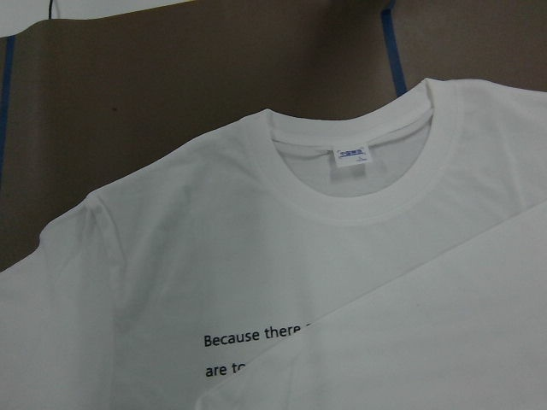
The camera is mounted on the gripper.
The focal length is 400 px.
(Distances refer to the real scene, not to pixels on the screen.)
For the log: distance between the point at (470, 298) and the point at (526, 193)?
~10.2 centimetres
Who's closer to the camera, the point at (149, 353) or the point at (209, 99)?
the point at (149, 353)
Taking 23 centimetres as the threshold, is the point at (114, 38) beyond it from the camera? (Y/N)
Y
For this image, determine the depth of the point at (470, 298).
~31.0 centimetres
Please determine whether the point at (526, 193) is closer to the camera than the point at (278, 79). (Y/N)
Y
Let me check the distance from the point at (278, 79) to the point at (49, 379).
~33.3 centimetres
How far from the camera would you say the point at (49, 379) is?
~32.6 centimetres
